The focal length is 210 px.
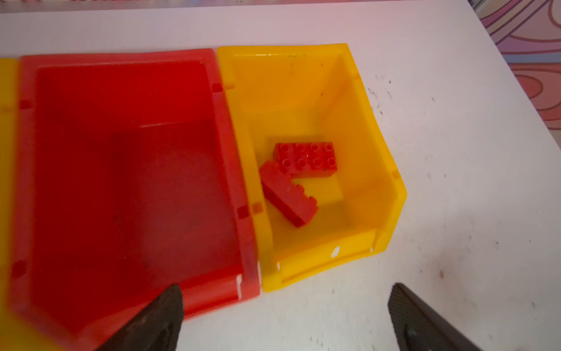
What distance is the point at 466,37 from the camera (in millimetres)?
370

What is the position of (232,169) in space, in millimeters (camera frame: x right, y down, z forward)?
(-32, -4, 144)

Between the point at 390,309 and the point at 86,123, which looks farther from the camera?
the point at 86,123

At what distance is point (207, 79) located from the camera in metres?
0.16

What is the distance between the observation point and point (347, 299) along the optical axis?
0.21 meters

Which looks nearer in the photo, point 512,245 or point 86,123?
point 86,123

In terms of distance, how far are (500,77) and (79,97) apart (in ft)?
1.88

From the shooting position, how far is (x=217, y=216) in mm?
206

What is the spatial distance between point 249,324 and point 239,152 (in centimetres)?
14.4

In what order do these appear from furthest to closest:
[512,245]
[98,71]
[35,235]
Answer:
[512,245] → [98,71] → [35,235]

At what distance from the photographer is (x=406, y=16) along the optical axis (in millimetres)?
356

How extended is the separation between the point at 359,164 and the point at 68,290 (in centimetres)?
22.7

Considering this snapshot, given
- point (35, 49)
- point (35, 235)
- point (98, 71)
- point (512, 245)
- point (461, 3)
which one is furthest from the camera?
point (461, 3)

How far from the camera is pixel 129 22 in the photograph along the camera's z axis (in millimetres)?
254

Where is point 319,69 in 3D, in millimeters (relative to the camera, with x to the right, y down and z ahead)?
(37, -95, 204)

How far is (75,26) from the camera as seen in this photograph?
0.792 ft

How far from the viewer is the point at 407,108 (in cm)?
29.6

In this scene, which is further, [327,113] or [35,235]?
[327,113]

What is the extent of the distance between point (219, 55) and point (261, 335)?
22.2 cm

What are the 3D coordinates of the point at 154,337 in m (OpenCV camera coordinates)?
(-0.045, 0.054, 0.078)

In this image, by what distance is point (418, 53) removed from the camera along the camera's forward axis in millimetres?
335

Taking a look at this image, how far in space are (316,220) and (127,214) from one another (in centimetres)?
17.6

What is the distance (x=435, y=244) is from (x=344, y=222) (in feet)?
0.39
